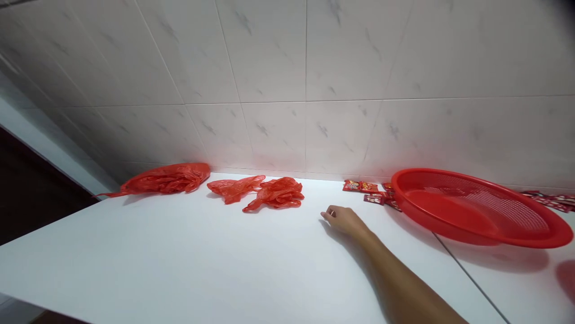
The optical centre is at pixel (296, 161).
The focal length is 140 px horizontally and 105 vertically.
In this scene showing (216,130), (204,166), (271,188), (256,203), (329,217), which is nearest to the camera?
(329,217)

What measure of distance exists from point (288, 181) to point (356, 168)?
1.048 ft

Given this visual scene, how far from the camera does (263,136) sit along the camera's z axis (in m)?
0.620

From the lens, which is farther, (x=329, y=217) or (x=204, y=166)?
(x=204, y=166)

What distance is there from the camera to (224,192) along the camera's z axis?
56.7cm

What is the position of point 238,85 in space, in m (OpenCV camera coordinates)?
(-0.209, -0.362, 0.507)

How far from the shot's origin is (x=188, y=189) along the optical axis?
0.639 meters

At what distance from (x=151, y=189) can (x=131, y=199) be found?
7.1cm

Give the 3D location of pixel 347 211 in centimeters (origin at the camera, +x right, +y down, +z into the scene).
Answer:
(15.0, 19.2, 41.7)

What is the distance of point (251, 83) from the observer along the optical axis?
497 mm

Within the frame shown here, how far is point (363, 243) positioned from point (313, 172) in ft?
1.360

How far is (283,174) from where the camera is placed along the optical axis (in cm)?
73.0

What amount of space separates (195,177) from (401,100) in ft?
2.973

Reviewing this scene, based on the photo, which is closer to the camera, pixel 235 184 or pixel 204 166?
pixel 235 184

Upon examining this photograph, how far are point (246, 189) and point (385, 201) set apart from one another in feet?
1.829

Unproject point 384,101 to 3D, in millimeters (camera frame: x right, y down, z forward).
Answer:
(285, -256, 458)

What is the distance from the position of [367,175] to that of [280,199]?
0.432 metres

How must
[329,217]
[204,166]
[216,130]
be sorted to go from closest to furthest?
[329,217]
[216,130]
[204,166]

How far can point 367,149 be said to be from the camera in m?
0.574

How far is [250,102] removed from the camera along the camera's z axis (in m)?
0.539

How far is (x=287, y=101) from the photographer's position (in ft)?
1.679

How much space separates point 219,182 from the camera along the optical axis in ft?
1.973

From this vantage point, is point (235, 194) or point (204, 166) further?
point (204, 166)
